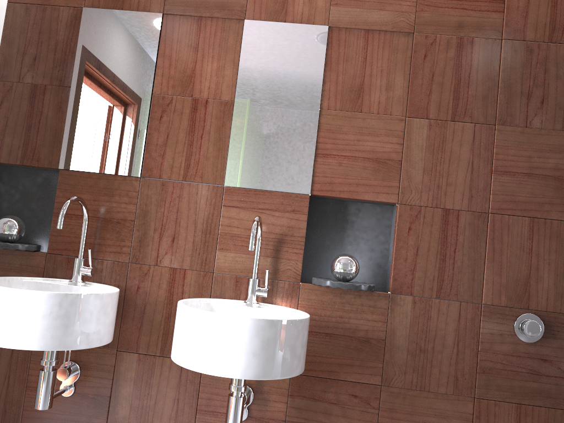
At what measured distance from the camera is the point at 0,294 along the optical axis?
1.39m

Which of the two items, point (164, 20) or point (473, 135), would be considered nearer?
point (473, 135)

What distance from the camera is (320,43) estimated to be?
181 centimetres

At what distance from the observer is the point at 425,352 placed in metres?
1.69

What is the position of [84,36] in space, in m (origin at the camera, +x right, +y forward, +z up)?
(-0.76, 1.88, 0.67)

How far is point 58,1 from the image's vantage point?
1.90m

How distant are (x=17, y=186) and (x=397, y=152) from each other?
4.92 ft

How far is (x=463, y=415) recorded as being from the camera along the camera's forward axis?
1663mm

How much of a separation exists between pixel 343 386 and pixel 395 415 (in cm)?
20

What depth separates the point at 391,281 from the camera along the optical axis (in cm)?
172

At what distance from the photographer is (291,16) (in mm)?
1833

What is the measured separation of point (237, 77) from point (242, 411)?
1166 mm

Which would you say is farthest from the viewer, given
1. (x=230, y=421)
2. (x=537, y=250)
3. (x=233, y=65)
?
(x=233, y=65)

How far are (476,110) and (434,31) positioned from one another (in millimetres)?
334

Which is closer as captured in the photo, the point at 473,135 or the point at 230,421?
the point at 230,421

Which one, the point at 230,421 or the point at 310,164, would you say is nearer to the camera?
the point at 230,421

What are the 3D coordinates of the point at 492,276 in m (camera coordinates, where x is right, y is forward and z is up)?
(0.73, 1.69, -0.22)

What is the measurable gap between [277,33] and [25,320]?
1283mm

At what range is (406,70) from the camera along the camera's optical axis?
1788 mm

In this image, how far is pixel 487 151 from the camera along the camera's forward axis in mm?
1738

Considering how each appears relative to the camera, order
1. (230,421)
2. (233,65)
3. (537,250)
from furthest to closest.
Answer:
(233,65) → (537,250) → (230,421)

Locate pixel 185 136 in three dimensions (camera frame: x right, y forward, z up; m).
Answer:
(-0.36, 1.82, 0.28)

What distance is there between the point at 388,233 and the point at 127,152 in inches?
40.4
